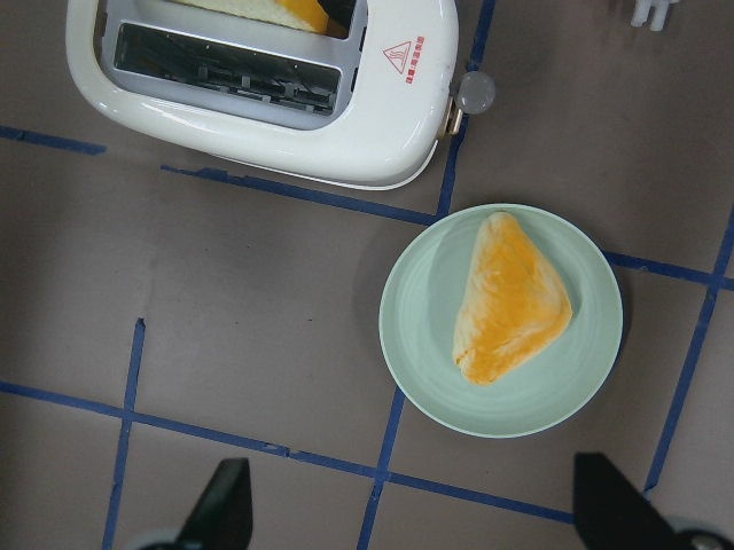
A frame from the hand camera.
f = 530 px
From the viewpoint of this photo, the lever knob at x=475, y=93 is 308 mm away.
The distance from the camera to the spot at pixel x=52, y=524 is 521 mm.
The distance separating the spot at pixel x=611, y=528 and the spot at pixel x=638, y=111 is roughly 394 mm.
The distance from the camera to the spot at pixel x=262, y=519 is 503 mm.
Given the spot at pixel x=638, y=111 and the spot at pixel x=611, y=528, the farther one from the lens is the spot at pixel x=638, y=111.
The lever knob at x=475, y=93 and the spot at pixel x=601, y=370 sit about 264 mm from each other.
